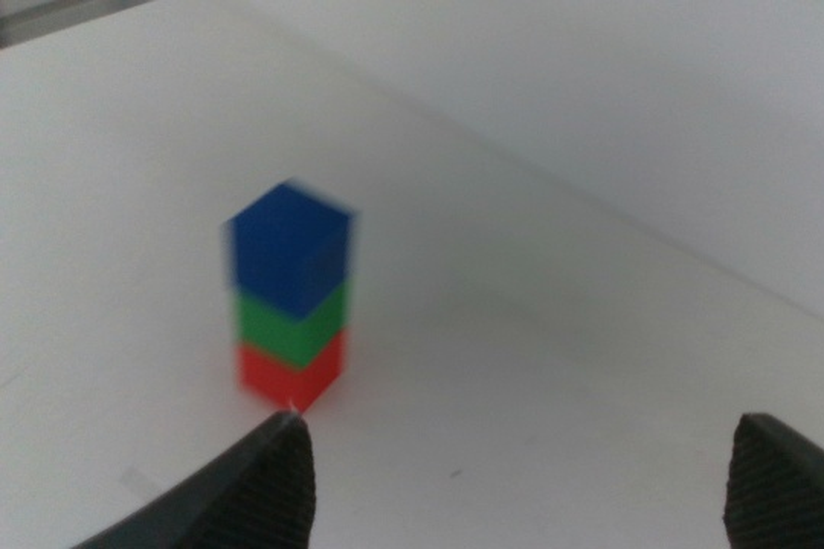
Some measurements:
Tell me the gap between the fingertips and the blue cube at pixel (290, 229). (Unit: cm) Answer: About 28.9 cm
